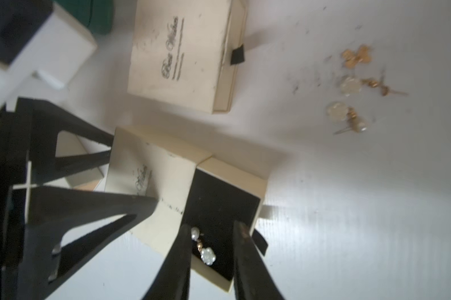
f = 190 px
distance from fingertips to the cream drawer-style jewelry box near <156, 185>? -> approx. 6.4 centimetres
